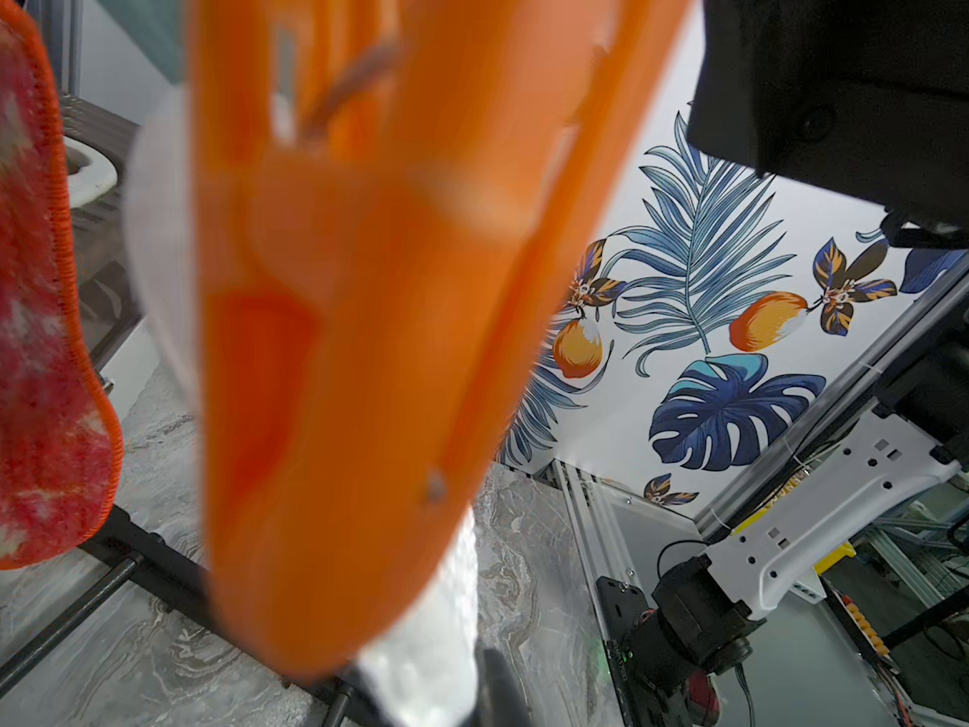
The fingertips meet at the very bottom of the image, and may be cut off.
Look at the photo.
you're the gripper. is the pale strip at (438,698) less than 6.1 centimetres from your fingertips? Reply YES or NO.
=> YES
